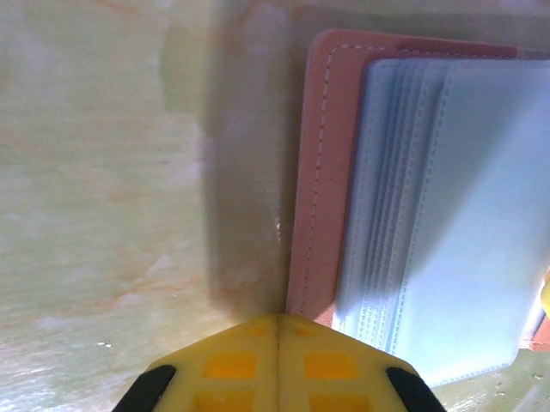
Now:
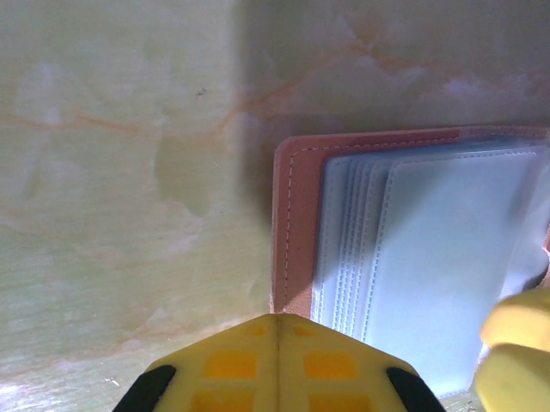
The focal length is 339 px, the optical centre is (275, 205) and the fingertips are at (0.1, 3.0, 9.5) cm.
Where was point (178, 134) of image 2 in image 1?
[188, 23]
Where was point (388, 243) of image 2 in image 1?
[437, 176]
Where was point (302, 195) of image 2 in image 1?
[339, 107]
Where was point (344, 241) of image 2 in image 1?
[385, 170]
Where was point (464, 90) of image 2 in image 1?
[520, 5]
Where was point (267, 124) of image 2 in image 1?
[296, 23]
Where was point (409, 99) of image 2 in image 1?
[461, 7]
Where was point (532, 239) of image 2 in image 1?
out of view
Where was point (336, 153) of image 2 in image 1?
[382, 55]
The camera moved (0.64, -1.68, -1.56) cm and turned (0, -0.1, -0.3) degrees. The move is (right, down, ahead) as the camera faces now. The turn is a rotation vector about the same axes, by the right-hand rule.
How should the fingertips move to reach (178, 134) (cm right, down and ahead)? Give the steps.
Match in image 1: (188, 23)
Lens distortion: small
With the camera's turn undone = (188, 23) rotated by (0, 0.1, 0.3) degrees = (190, 23)
Parallax in y = 23 − 134 = -111 px
Pixels from centre = 23 − 205 = -182 px
Depth = (focal length × move down − pixels from centre × move ahead) / parallax = (339 × (-1.68) − (-182) × (-1.56)) / (-111) = (-569.52 − 283.92) / (-111) = -853.44 / (-111) = 7.7 cm
Right of the camera = (x − centre x) × depth / focal length = (178 − 275) × 7.7 / 339 = -2.2 cm
Down from the camera = (y − centre y) × depth / focal length = (134 − 205) × 7.7 / 339 = -1.6 cm
From the fingertips = (right, down, depth) − fingertips = (-2.2, -1.6, 7.7) − (0.1, 3.0, 9.5) = (-2.3, -4.6, -1.8) cm
Between the fingers? no
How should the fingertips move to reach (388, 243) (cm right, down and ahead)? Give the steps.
Match in image 1: (437, 176)
Lens distortion: small
With the camera's turn undone = (437, 176) rotated by (0, 0.1, 0.3) degrees = (438, 177)
Parallax in y = 177 − 243 = -66 px
Pixels from centre = 177 − 205 = -28 px
Depth = (focal length × move down − pixels from centre × move ahead) / parallax = (339 × (-1.68) − (-28) × (-1.56)) / (-66) = (-569.52 − 43.68) / (-66) = -613.2 / (-66) = 9.3 cm
Right of the camera = (x − centre x) × depth / focal length = (388 − 275) × 9.3 / 339 = 3.1 cm
Down from the camera = (y − centre y) × depth / focal length = (243 − 205) × 9.3 / 339 = 1.0 cm
From the fingertips = (right, down, depth) − fingertips = (3.1, 1.0, 9.3) − (0.1, 3.0, 9.5) = (3.0, -2.0, -0.2) cm
Between the fingers? no
